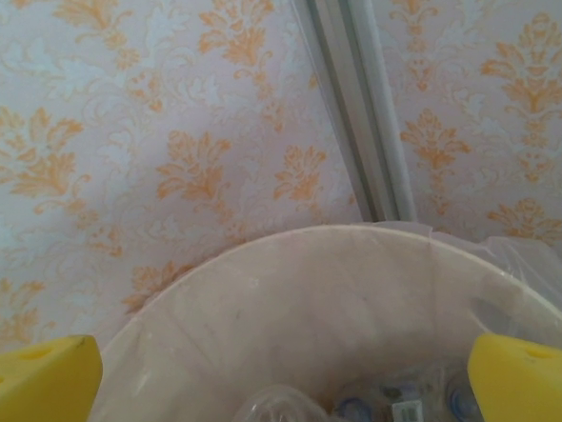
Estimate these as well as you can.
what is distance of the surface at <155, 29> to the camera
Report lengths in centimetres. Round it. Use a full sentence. The depth of the surface at <155, 29> is 21cm.
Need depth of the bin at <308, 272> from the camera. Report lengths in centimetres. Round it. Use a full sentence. Looking through the camera, the bin at <308, 272> is about 23cm away.
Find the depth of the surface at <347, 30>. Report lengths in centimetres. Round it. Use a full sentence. In camera coordinates, the surface at <347, 30> has a depth of 25cm.
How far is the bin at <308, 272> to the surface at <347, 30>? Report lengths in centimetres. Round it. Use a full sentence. The vector from the bin at <308, 272> to the surface at <347, 30> has a length of 16cm.
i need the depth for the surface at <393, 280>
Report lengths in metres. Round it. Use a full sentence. From where the picture was taken, the surface at <393, 280> is about 0.21m away.
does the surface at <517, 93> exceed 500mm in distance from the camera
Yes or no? No.
